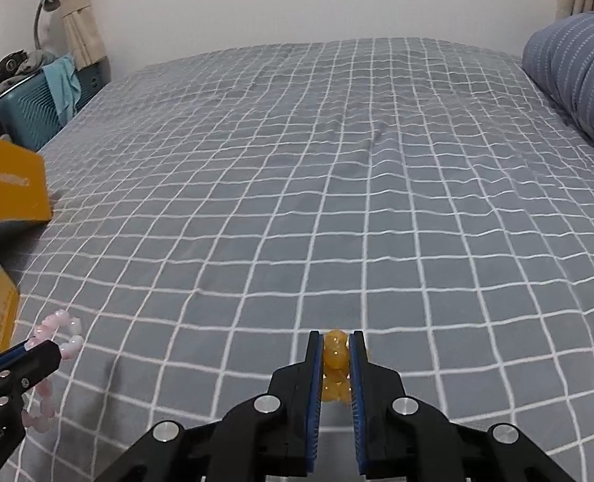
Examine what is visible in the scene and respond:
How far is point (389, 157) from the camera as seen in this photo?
432 mm

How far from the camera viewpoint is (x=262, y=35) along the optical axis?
928 mm

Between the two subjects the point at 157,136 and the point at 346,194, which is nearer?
the point at 346,194

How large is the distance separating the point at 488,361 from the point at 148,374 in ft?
0.833

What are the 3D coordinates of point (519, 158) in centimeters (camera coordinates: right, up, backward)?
(34.0, 13.7, -40.7)

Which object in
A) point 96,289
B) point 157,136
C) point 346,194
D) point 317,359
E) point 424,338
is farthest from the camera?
point 157,136

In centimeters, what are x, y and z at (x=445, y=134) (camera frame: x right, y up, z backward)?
(24.2, 18.3, -48.1)

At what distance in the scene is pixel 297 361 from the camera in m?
0.215

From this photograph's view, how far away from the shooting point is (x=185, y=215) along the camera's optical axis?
377mm

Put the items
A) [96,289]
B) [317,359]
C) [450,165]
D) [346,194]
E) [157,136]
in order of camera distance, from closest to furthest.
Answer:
1. [317,359]
2. [96,289]
3. [346,194]
4. [450,165]
5. [157,136]

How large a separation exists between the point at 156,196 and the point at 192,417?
319 millimetres

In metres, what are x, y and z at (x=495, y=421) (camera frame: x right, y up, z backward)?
(0.125, -0.116, -0.156)

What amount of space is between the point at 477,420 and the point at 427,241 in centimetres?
17.5

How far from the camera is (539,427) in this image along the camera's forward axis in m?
0.143

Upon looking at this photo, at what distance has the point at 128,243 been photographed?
1.145ft

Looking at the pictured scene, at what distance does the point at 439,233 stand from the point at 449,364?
14.5 cm

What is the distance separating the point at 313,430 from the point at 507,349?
0.200m

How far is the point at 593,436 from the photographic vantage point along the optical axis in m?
0.120

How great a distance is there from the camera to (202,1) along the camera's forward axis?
2.812 feet

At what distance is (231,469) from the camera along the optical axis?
50 millimetres

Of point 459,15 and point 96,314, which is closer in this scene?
point 96,314

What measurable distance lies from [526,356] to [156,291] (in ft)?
1.048

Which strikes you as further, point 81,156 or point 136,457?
point 81,156
